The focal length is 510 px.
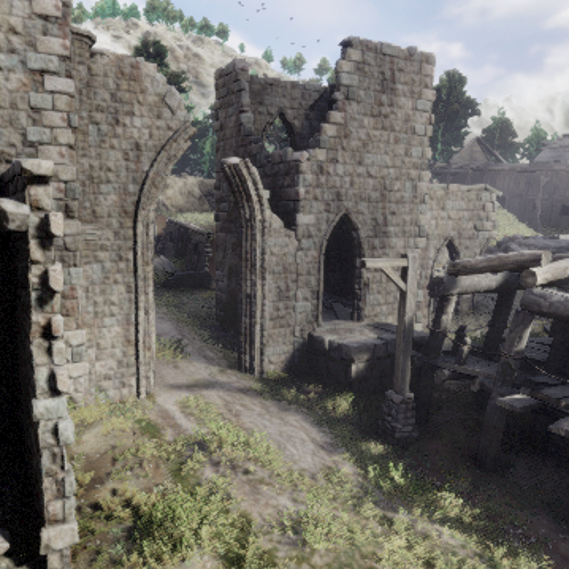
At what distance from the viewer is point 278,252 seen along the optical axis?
54.0 feet

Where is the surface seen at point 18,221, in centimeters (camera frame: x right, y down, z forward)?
(-405, -96, 731)

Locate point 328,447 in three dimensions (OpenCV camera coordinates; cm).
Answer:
(102, 397, 1249)

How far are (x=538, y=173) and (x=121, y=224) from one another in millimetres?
47674

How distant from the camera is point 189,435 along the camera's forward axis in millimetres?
12223

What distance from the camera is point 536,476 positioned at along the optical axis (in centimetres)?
1251

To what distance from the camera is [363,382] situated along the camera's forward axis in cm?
1604

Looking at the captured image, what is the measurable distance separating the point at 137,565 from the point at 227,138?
16049 millimetres

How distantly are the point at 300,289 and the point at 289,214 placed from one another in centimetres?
252

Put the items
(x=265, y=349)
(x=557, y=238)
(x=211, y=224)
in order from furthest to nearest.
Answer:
(x=557, y=238) > (x=211, y=224) > (x=265, y=349)

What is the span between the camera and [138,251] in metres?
13.5

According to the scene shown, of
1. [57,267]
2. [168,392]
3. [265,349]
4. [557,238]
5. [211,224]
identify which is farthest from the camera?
[557,238]

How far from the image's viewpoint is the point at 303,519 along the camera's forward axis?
9707 millimetres

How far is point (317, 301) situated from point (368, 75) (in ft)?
25.9

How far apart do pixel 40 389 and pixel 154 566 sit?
354 centimetres

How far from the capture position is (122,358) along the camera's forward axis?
1388 cm

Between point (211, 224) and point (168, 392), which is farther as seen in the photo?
point (211, 224)

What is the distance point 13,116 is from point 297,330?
10.5 metres

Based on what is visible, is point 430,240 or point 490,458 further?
point 430,240

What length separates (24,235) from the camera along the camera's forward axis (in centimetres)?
783

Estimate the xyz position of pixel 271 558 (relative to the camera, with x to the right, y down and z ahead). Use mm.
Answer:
(-255, 4756, 8797)

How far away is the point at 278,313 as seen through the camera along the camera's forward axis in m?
16.8

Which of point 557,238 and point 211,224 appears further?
point 557,238
